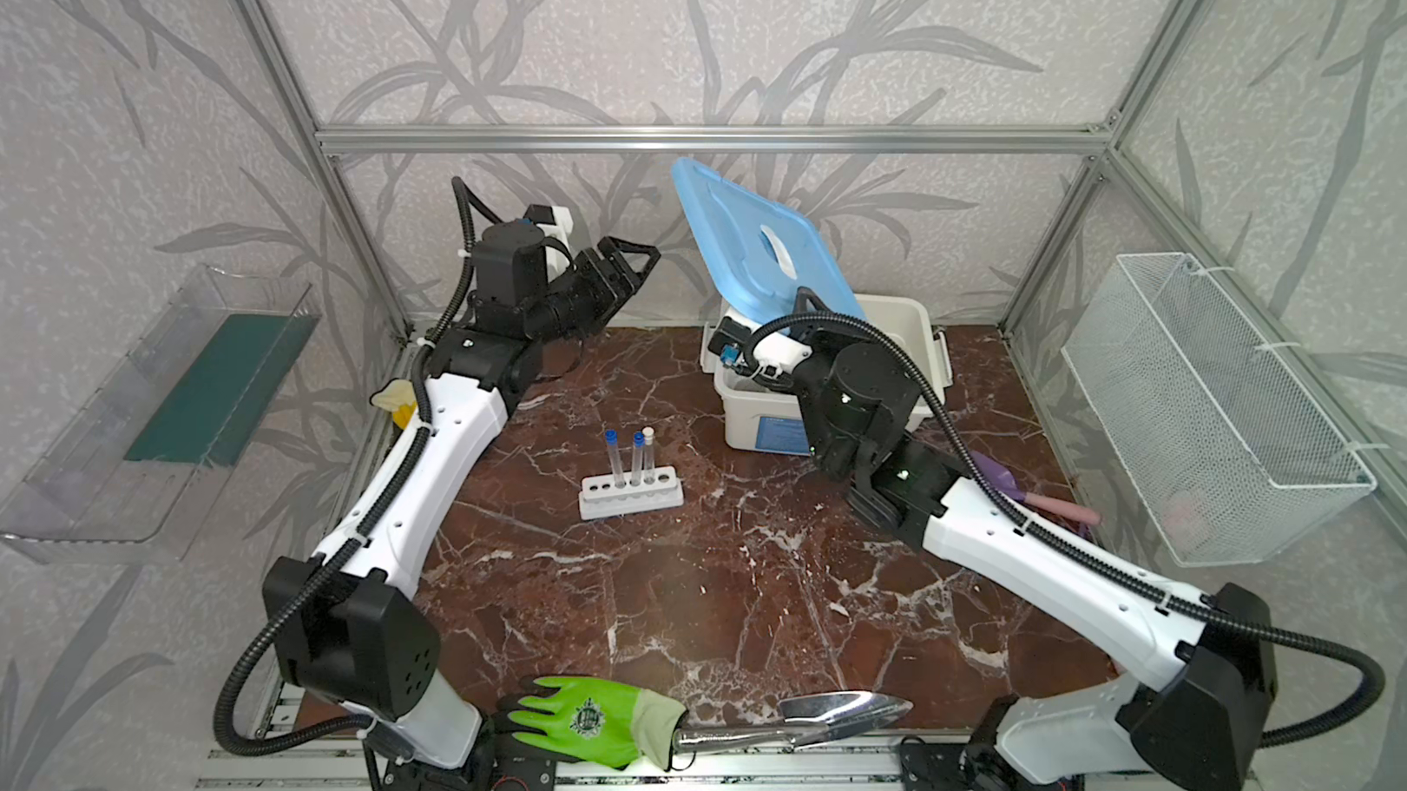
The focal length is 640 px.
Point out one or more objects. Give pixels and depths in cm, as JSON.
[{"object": "white test tube rack", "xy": [602, 495], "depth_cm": 96.6}, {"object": "white wire mesh basket", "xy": [1219, 467], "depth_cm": 78.6}, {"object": "green work glove", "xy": [627, 726], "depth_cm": 78.6}]
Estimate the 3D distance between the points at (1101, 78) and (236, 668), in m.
1.195
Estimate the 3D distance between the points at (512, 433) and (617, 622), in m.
0.378
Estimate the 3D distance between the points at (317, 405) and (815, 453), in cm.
82.5
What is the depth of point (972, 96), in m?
0.951
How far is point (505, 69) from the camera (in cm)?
91.3
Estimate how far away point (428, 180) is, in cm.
104.9
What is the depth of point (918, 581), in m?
0.922
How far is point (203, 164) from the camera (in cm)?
77.7
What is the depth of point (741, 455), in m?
1.047
